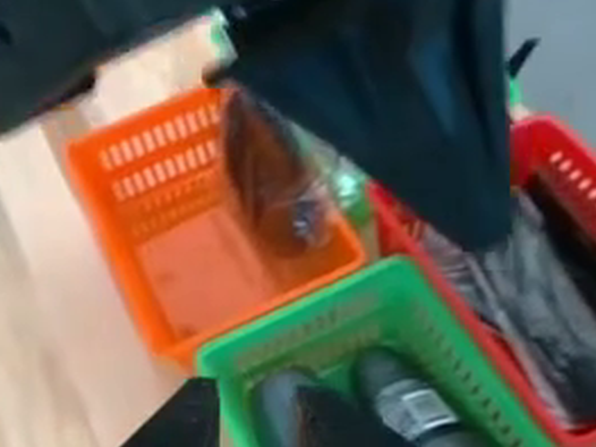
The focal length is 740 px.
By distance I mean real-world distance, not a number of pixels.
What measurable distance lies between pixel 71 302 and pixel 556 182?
0.271m

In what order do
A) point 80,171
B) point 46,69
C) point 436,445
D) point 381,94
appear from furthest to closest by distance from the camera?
point 80,171, point 436,445, point 381,94, point 46,69

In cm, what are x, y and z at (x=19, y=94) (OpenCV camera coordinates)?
(-4.6, -2.1, 11.7)

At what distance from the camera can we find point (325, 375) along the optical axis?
1.232 ft

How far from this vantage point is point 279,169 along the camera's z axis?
37.9 centimetres

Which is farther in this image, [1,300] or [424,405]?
[1,300]

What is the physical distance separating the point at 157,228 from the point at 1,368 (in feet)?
0.408

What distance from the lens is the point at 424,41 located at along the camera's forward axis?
16.7 cm

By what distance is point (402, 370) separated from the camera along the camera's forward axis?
0.357 meters

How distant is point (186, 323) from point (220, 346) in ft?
0.240

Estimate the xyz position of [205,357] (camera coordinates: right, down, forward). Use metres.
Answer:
(-0.043, 0.061, 0.330)

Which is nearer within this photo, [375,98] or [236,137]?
[375,98]

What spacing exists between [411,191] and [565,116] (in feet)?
4.901

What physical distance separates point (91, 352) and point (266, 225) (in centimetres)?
12.0

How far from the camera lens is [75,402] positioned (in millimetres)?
378

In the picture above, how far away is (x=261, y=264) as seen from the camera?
1.380 feet

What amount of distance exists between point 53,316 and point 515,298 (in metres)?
0.249

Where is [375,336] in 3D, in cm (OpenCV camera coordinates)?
(3.7, 5.8, 37.7)

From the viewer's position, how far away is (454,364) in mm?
342

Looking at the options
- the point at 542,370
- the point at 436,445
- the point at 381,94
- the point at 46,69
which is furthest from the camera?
the point at 542,370

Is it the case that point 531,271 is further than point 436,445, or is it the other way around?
point 531,271

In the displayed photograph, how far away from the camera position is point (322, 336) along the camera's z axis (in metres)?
0.362

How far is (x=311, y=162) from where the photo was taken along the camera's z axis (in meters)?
0.378
